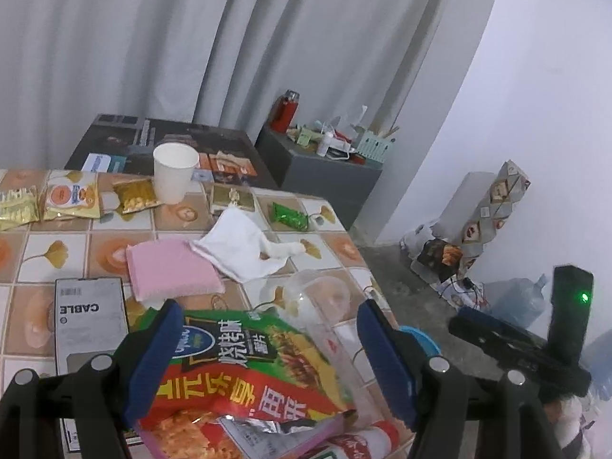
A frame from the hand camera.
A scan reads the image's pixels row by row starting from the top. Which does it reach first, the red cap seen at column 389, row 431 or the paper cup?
the paper cup
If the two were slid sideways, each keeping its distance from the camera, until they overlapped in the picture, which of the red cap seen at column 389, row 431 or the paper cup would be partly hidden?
the paper cup
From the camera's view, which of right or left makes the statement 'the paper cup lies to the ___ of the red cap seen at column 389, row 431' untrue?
right
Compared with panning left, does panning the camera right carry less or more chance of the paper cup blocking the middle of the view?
less
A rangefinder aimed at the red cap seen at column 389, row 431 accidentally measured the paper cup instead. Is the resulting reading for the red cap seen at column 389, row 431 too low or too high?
too high
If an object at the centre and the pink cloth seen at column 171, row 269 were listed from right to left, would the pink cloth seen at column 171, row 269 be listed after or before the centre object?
after
